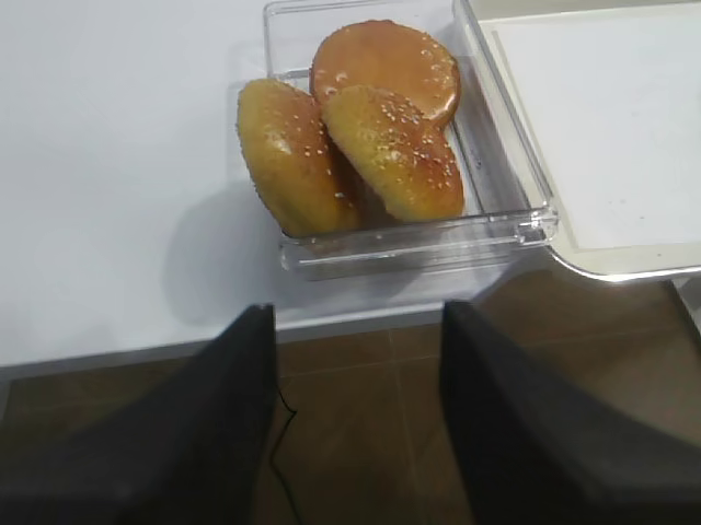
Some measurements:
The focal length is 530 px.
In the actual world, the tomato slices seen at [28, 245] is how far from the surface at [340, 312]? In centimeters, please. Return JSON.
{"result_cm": null}

